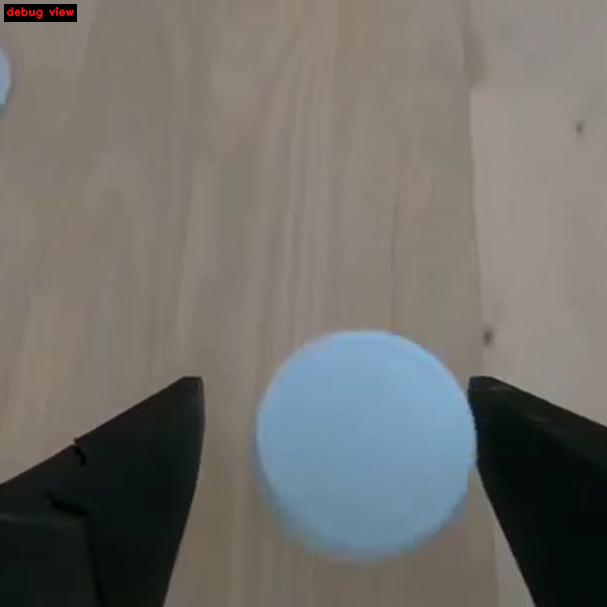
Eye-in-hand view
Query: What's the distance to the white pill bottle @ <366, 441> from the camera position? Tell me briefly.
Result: About 9 centimetres from the camera.
